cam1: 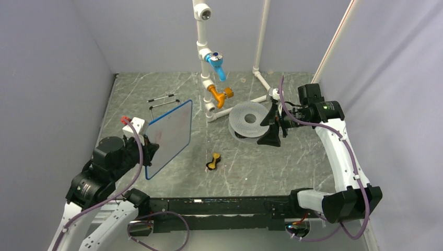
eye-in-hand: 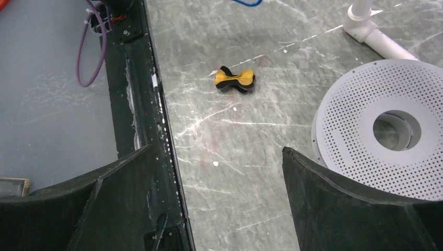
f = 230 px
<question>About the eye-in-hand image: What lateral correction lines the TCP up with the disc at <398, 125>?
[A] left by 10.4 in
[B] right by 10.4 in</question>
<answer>B</answer>
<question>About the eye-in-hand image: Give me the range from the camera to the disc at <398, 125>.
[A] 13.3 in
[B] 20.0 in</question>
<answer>A</answer>
